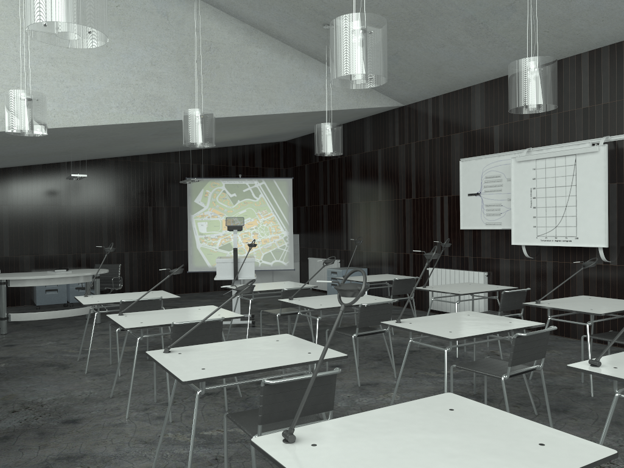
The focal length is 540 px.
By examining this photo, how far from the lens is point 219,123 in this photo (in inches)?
299

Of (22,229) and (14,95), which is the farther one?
(22,229)

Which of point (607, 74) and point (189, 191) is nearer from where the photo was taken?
point (607, 74)

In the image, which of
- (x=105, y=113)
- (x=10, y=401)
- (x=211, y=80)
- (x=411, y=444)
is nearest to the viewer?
(x=411, y=444)

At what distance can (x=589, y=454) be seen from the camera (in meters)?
1.62

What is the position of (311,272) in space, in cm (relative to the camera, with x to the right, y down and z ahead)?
(-2, 78, 1106)

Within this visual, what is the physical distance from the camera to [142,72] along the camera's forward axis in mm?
6553

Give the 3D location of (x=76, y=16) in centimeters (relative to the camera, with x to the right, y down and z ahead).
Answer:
(-105, -97, 241)

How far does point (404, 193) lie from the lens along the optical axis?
868 centimetres

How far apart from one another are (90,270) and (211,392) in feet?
13.5

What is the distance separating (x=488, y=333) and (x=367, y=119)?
6626mm

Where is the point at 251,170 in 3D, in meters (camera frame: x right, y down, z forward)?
(-1.30, -1.36, 11.67)

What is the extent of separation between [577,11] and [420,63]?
2.15 m

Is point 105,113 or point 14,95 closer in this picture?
point 14,95

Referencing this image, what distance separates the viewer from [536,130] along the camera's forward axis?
660 centimetres

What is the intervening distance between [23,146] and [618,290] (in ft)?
24.3

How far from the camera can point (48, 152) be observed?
8029 millimetres

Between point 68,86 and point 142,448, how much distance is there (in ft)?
14.5

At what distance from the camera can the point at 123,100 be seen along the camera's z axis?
6.42 m

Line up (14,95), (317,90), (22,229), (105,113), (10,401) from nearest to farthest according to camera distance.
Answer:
(10,401)
(14,95)
(105,113)
(317,90)
(22,229)

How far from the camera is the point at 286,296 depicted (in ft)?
18.6

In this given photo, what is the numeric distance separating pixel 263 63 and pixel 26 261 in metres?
5.55

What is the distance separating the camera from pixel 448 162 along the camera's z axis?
25.8 feet
